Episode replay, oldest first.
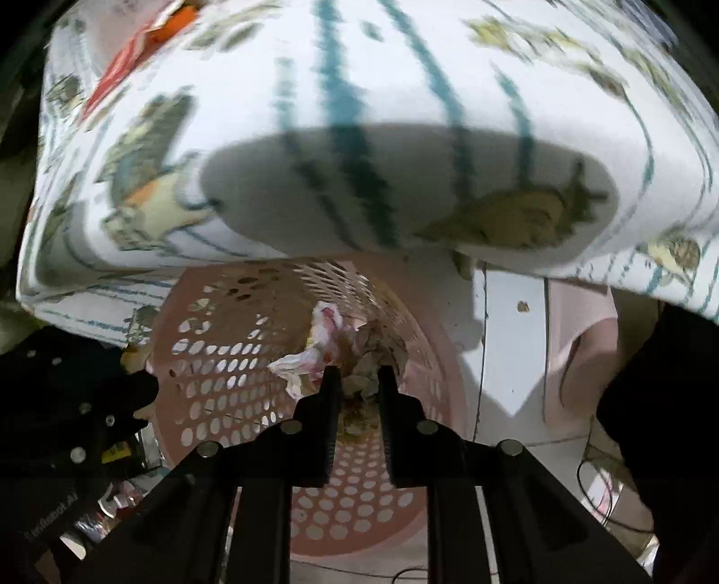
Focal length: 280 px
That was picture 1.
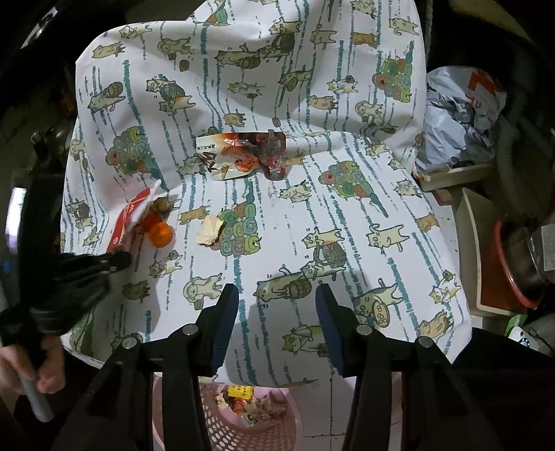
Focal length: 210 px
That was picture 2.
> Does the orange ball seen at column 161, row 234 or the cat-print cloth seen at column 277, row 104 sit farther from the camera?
cat-print cloth
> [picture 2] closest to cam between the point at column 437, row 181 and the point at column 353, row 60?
point at column 353, row 60
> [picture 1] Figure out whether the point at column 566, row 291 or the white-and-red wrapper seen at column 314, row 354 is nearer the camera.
white-and-red wrapper seen at column 314, row 354
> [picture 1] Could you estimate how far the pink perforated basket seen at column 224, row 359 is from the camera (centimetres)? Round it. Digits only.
27
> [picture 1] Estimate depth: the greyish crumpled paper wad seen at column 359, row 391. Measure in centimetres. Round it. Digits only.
12
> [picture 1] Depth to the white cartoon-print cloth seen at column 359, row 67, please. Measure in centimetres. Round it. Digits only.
4
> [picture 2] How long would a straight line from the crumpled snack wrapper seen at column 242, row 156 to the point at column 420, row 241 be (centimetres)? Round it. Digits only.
24
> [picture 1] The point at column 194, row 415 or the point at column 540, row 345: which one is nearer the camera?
point at column 194, row 415
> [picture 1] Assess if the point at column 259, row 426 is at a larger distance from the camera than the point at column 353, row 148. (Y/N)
Y
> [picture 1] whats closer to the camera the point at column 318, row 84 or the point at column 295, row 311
point at column 318, row 84
